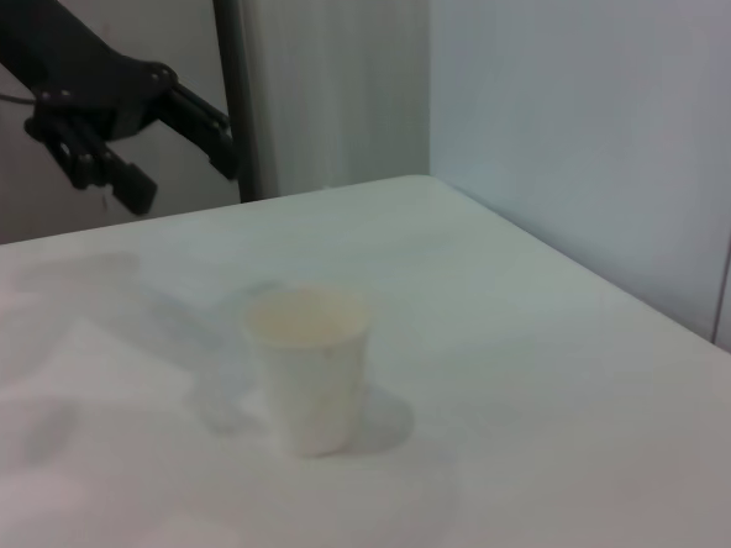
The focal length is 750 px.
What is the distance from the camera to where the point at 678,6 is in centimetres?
52.3

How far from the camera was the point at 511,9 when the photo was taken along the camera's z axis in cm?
69.0

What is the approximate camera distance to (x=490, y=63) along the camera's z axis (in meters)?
0.74

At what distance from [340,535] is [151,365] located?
212mm

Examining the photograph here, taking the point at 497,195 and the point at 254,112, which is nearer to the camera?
the point at 497,195

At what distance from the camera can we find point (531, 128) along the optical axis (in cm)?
70.1

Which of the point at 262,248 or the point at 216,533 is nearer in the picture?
the point at 216,533

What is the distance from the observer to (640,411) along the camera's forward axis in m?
0.47

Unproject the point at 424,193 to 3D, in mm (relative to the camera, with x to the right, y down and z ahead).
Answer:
(66, -91, 836)

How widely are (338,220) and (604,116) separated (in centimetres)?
28.4

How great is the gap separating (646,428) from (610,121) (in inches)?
10.45

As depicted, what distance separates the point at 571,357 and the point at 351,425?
0.589 feet

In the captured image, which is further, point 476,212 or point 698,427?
point 476,212

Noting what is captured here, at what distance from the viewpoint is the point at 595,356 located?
53.1cm

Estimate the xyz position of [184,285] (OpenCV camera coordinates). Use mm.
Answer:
(-154, 10, 644)

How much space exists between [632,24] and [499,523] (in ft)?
1.26

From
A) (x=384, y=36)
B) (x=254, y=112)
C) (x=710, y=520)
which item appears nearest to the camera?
(x=710, y=520)

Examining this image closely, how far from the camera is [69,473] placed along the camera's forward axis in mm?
436

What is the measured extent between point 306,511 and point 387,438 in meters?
0.07

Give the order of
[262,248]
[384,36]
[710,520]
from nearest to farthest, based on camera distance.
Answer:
1. [710,520]
2. [262,248]
3. [384,36]

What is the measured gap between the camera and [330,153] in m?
1.55

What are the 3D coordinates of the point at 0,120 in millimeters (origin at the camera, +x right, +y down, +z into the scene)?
(-876, -370, 1841)

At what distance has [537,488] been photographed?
415mm
